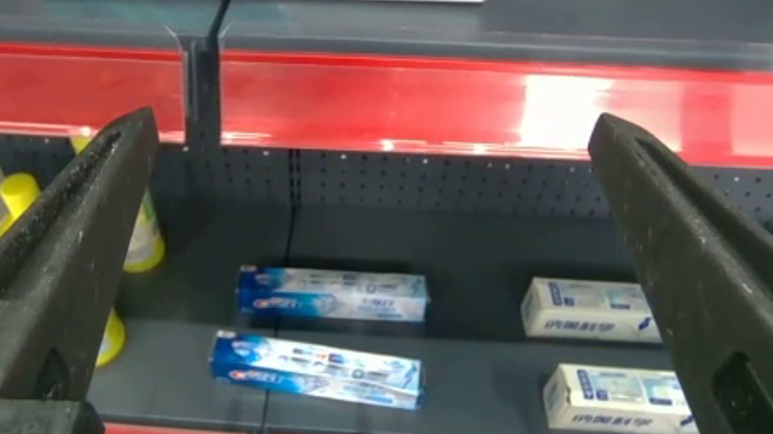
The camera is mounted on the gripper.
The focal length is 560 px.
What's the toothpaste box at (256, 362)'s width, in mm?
48 mm.
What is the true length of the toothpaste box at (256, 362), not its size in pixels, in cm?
19.9 cm.
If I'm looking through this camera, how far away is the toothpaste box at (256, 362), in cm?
52.5 cm.
